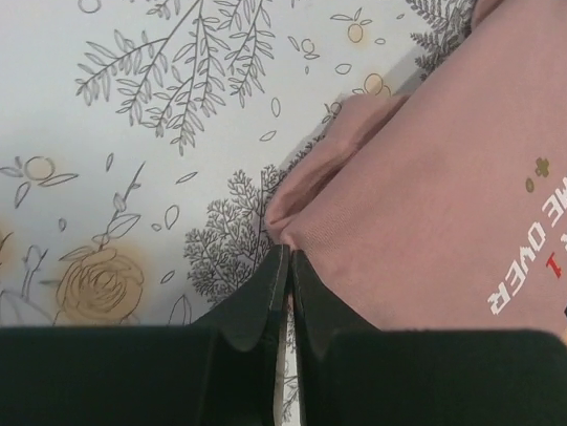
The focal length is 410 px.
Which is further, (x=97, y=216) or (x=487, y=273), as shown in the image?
(x=487, y=273)

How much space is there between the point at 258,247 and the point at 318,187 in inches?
1.35

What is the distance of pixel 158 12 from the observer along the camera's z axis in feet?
0.463

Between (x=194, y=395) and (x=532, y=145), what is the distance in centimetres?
22.9

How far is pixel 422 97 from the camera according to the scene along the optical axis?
17.9cm

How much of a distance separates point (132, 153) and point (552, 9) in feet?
0.752

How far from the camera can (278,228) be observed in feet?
0.518

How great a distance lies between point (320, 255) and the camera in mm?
157

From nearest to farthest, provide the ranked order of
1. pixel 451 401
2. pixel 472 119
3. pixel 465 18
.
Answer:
pixel 451 401 < pixel 472 119 < pixel 465 18

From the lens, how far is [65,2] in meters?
0.128

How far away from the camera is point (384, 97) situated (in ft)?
0.625

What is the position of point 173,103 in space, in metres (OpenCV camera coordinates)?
(-0.039, -0.039, 0.146)

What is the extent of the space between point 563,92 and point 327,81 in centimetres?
14.2

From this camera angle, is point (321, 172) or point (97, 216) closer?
point (97, 216)

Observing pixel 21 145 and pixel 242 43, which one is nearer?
pixel 21 145

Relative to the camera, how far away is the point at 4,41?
12.2 cm

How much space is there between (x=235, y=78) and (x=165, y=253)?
70 millimetres

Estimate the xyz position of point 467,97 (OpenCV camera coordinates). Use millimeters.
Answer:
(86, -54, 188)

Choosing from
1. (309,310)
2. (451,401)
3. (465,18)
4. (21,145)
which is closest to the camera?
(451,401)

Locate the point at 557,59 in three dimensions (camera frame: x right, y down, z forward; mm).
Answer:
(149, -83, 217)

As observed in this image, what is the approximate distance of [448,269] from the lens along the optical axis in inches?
7.26

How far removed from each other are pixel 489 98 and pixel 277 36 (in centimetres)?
10.8

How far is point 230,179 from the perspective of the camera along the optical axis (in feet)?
0.520
